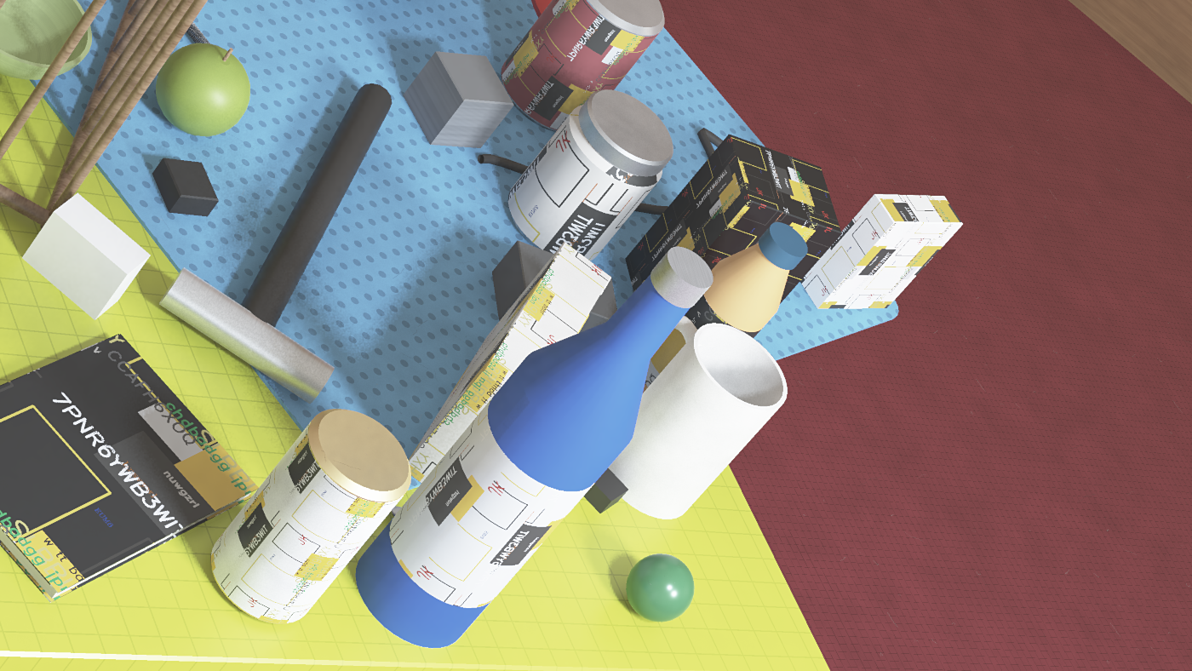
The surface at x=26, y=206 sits 2.09 m from the camera.
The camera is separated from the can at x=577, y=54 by 2.44 m.
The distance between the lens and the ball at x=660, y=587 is 2.15 m.
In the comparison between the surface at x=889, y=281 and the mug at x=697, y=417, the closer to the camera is the mug at x=697, y=417.
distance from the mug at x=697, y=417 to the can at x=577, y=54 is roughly 0.35 m
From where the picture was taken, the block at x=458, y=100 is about 2.37 m away.
